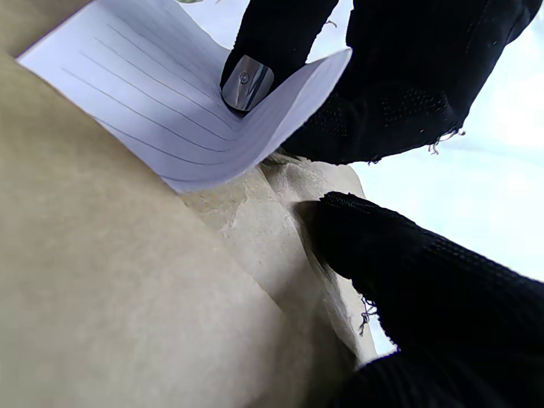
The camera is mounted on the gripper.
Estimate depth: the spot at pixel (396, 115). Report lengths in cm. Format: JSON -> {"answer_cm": 9.8}
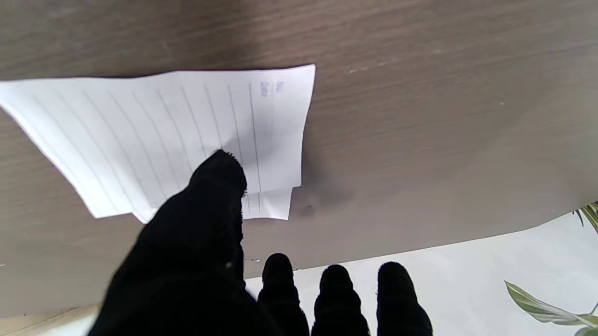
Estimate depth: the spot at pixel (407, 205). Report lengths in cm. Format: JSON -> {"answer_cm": 24.1}
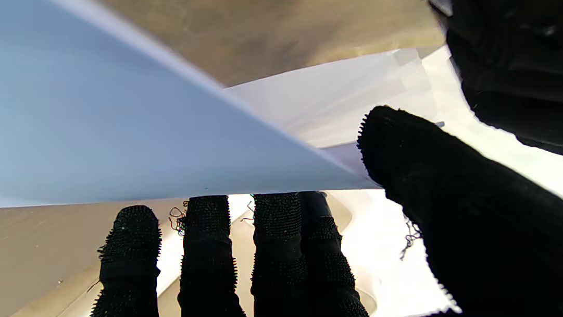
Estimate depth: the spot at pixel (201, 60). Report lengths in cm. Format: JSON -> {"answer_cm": 22.0}
